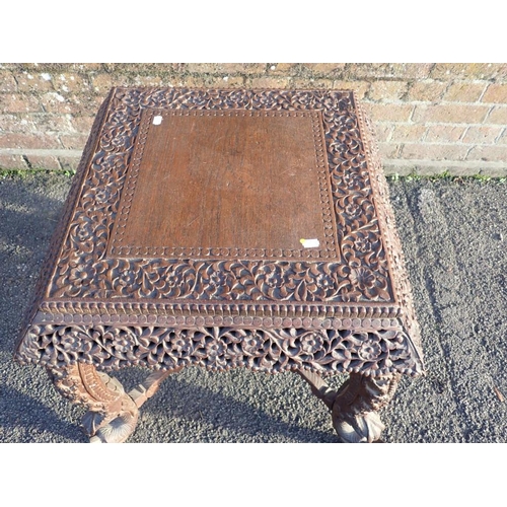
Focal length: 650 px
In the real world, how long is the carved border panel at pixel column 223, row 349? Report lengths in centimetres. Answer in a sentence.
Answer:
The physical length of the carved border panel at pixel column 223, row 349 comes to roughly 55.0 cm.
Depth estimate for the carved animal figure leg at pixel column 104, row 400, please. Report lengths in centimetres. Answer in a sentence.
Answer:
In camera coordinates, the carved animal figure leg at pixel column 104, row 400 has a depth of 110.4 cm.
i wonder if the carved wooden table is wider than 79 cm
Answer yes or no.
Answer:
No
